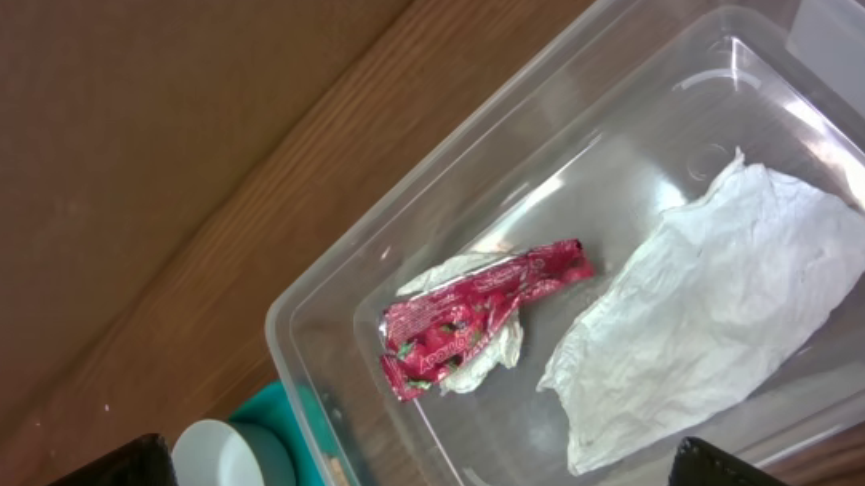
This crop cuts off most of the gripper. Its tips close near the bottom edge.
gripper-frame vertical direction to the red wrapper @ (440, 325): Down.
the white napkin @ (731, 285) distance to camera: 265 millimeters.
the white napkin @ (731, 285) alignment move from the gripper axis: Right by 159 millimeters, down by 44 millimeters.
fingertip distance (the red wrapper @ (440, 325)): 220 millimeters.
